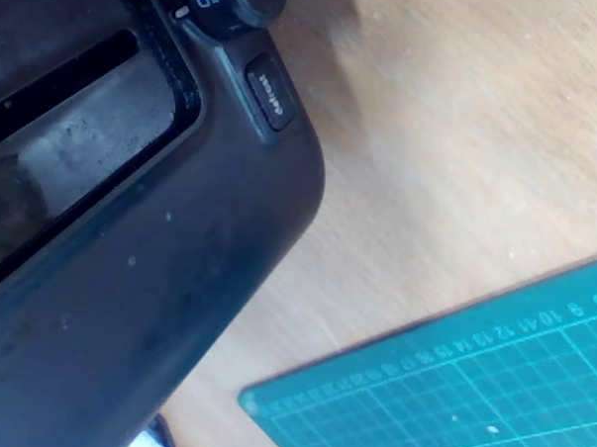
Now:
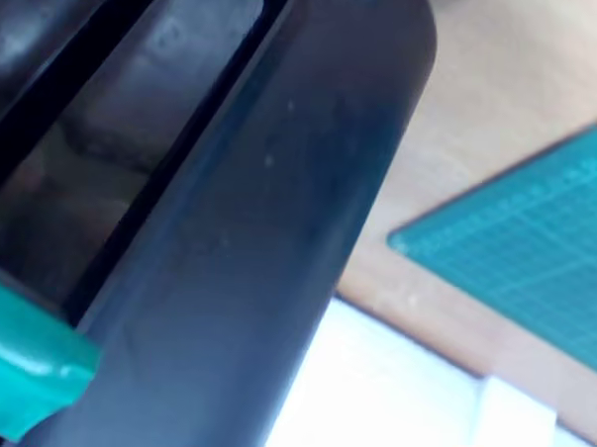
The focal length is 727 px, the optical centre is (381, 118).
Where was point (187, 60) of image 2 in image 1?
[87, 152]
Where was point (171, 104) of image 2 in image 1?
[59, 184]
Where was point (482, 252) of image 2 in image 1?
[327, 427]
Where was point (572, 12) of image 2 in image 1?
[447, 200]
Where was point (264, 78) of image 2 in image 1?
[153, 184]
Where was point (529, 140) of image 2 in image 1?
[392, 315]
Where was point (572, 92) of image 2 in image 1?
[437, 274]
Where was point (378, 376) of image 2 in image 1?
out of view
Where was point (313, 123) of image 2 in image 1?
[186, 237]
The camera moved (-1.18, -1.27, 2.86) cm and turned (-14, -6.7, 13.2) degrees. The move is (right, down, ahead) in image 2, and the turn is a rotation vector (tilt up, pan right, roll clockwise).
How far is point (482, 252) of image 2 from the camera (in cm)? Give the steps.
Same point in image 1: (327, 427)
Lens distortion: small
Without the rotation = (327, 427) rotated by (14, 6.7, -13.2) degrees = (460, 230)
Shift in x = 460 - 482 = -22 px
Pixels from centre = 460 - 381 = 79 px
Depth = (focal length * move right - pixels from centre * move ahead) / shift = (727 * (-1.18) - 79 * 2.86) / (-22) = (-857.86 - 225.94) / (-22) = -1083.8 / (-22) = 49.3 cm
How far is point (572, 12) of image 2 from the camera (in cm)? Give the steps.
Same point in image 1: (447, 200)
Lens distortion: small
Without the rotation = (447, 200) rotated by (14, 6.7, -13.2) degrees = (531, -5)
Shift in x = 531 - 572 = -41 px
Pixels from centre = 531 - 381 = 150 px
Depth = (focal length * move right - pixels from centre * move ahead) / shift = (727 * (-1.18) - 150 * 2.86) / (-41) = (-857.86 - 429) / (-41) = -1286.86 / (-41) = 31.4 cm
